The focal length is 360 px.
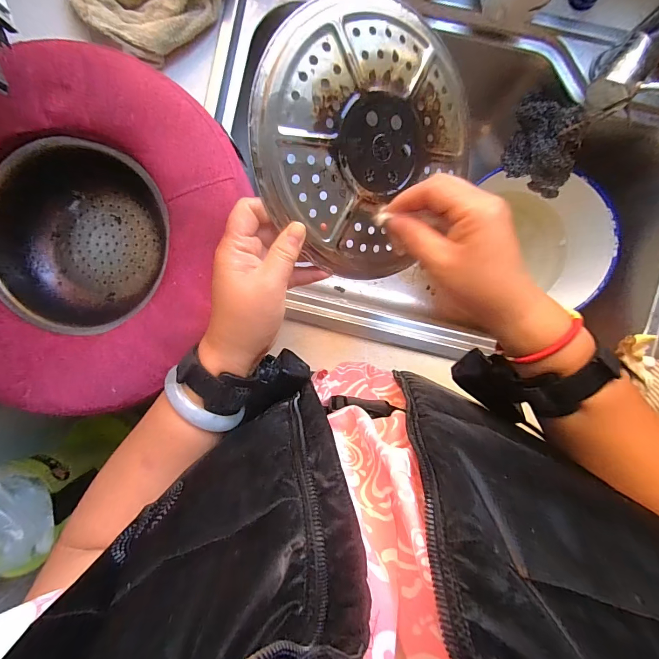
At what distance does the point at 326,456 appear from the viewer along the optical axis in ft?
0.694

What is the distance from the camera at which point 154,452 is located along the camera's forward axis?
0.278m

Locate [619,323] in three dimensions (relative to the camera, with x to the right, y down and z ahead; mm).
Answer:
(425, -11, 533)

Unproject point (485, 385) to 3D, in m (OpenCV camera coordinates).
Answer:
(0.131, 0.046, 0.306)

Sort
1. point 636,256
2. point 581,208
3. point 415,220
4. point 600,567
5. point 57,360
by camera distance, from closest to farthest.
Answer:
1. point 600,567
2. point 415,220
3. point 57,360
4. point 636,256
5. point 581,208

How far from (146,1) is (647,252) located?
752mm

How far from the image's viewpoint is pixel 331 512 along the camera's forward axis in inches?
7.23

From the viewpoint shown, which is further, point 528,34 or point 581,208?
point 581,208

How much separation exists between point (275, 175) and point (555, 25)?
46.9 cm

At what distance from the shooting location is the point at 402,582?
0.176 meters

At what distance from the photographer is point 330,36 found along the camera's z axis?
0.243m

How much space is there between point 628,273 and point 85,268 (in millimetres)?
772

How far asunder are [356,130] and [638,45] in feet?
1.205

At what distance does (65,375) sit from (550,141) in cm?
67.3

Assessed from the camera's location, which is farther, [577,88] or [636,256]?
[636,256]

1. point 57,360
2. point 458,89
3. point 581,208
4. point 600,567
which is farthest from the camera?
point 581,208

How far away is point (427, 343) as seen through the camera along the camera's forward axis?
19.31 inches

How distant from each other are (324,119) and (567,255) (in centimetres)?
56.8

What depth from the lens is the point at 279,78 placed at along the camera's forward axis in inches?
9.32

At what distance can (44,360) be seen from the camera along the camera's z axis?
15.21 inches

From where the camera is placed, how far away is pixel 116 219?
463 millimetres

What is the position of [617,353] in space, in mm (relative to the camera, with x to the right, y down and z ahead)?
(368, 29, 465)

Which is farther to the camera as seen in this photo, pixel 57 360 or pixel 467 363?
pixel 57 360
